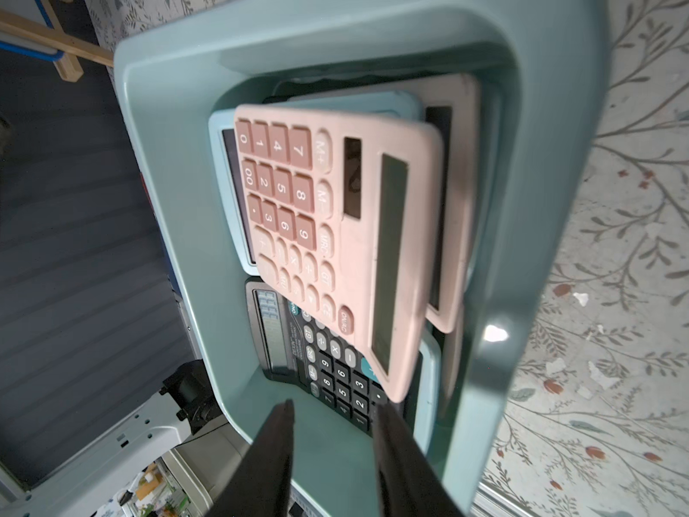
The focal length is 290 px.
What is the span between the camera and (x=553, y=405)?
23.8 centimetres

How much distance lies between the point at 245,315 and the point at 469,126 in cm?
22.9

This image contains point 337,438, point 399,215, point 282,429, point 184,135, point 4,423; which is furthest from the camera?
point 4,423

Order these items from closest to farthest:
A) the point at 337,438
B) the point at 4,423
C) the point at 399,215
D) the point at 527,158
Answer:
the point at 527,158 → the point at 399,215 → the point at 337,438 → the point at 4,423

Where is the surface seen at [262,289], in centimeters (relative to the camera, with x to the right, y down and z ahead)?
(-7.0, 2.4, 24.7)

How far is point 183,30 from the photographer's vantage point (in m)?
0.11

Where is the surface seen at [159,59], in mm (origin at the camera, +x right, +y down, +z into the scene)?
(-82, -82, 124)

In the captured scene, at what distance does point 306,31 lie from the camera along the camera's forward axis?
0.08 metres

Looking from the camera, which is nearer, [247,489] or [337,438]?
[247,489]

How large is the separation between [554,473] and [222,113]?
0.38 m

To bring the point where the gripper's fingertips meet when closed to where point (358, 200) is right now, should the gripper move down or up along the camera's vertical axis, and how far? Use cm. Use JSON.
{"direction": "up", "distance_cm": 7.3}

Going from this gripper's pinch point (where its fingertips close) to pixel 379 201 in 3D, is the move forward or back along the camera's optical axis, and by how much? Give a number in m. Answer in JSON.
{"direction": "forward", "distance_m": 0.020}

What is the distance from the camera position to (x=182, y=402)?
0.42 m

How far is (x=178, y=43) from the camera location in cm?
11.2

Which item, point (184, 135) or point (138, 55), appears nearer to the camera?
point (138, 55)

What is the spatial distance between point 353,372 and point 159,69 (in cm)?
21.3

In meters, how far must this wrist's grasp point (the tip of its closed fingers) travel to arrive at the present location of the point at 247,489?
0.04

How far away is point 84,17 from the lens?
1.375 feet

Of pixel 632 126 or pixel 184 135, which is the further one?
pixel 184 135

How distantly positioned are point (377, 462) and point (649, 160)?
193mm

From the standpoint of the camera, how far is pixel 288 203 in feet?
0.53

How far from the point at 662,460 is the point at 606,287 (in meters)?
0.13

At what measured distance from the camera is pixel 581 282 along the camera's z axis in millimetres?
193

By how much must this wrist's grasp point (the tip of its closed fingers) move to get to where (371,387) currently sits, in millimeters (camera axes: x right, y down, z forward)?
(22, 42, 126)

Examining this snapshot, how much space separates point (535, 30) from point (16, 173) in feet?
2.17

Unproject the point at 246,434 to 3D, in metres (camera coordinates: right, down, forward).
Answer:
(-0.090, 0.149, 0.264)

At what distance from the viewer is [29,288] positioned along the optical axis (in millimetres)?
474
